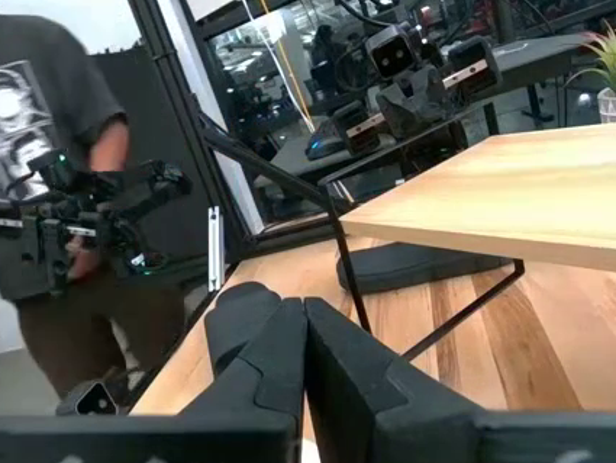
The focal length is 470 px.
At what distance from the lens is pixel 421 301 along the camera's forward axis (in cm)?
52.8

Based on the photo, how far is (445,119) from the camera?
1.761ft

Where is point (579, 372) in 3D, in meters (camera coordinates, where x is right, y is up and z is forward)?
(0.197, -0.103, 0.362)

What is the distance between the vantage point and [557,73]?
3.499 ft

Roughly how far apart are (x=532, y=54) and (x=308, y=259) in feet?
2.46

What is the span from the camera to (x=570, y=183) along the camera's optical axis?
297 millimetres

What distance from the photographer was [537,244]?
240mm

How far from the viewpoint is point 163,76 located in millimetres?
743

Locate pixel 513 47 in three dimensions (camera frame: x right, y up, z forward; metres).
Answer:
(0.531, 0.479, 1.284)

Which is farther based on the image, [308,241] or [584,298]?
[308,241]

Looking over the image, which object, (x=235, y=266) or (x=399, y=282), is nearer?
(x=399, y=282)

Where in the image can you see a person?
[0, 190]

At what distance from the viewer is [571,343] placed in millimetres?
393

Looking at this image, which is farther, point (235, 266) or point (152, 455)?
point (235, 266)

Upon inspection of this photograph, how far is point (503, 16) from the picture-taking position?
1.53m

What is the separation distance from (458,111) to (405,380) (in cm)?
52.2

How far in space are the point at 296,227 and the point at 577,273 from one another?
0.47 metres

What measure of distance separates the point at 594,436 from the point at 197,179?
2.627 ft
